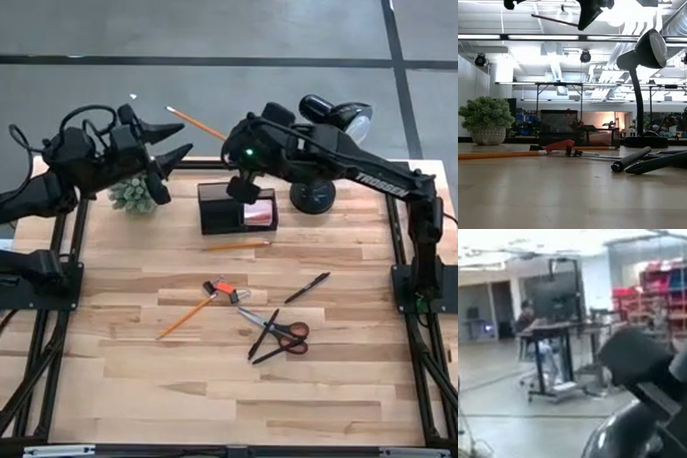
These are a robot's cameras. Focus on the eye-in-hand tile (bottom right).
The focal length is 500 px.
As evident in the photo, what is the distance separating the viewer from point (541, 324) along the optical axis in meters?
5.93

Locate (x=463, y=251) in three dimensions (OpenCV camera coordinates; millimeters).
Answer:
(-1230, -1029, 5784)

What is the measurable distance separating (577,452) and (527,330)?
2101 millimetres

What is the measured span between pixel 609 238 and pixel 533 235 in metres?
0.87

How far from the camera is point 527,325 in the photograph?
5.97m

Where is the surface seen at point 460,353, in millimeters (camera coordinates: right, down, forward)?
(-1304, 126, 5831)

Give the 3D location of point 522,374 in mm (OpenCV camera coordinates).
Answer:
(-598, 389, 6031)

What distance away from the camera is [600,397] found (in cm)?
598.7

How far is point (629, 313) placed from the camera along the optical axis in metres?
5.92

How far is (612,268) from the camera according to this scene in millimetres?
5909

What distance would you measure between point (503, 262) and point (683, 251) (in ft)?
6.79

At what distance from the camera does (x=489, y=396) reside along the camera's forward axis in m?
6.00

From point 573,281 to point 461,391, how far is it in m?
1.83

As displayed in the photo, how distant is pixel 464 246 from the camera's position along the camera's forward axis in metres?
5.77

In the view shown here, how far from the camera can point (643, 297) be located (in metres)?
5.91

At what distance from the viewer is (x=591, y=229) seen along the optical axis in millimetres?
5784
